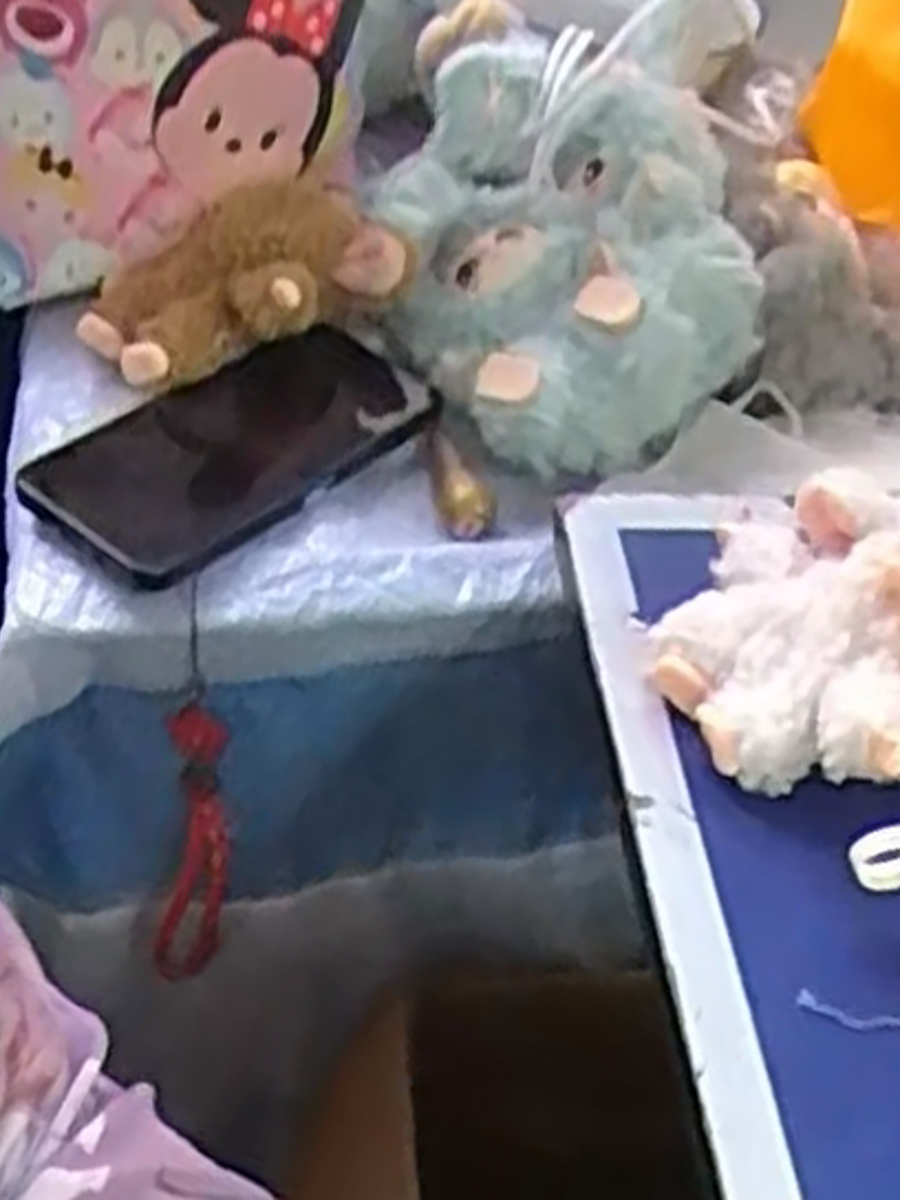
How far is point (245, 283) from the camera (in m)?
0.64
